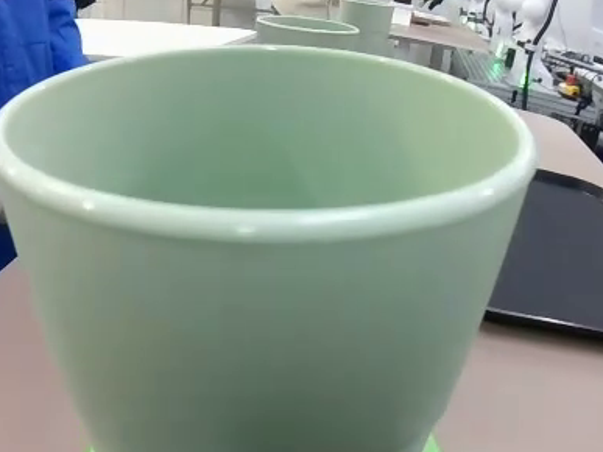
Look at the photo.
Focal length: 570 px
From the spot at <293, 197> to the cup seen at <256, 292> it is 6.9 centimetres.
The 3D distance between the spot at <317, 102> and the tray seen at <591, 262> comes to 46.6 centimetres.
The depth of the tray seen at <591, 262> is 48.7 centimetres.
distance from the spot at <250, 147> to the spot at <310, 142> is roughly 1.3 centimetres
